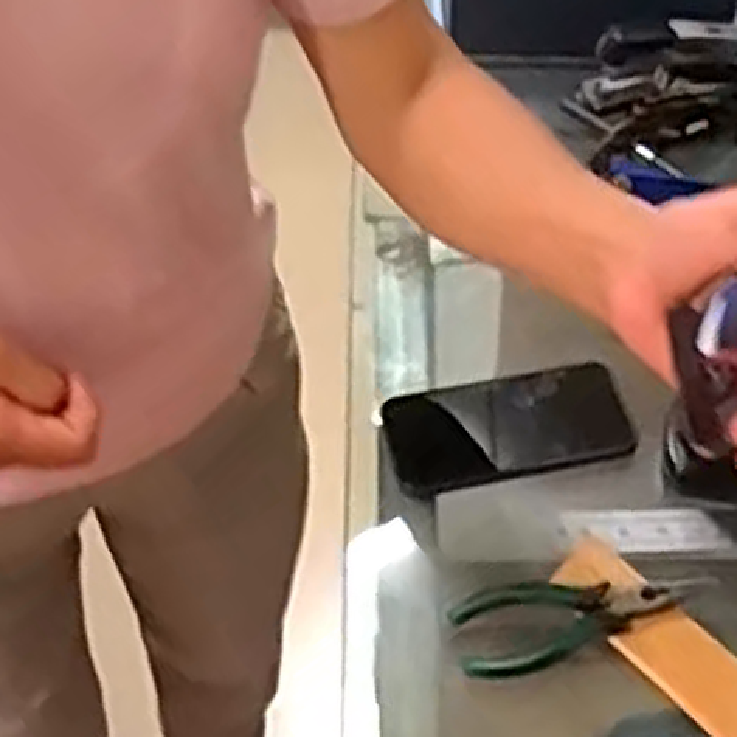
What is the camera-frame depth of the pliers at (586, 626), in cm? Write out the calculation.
Opposite edges: (463, 659), (685, 596)
Real size across the view ≈ 13.8 cm
Size in the image = √((685 - 463)² + (659 - 596)²) = 231 px
Focal length ≈ 1230 px
Distance = focal length × real size / size in the image = 1230 × 13.8 / 231 = 73.5 cm
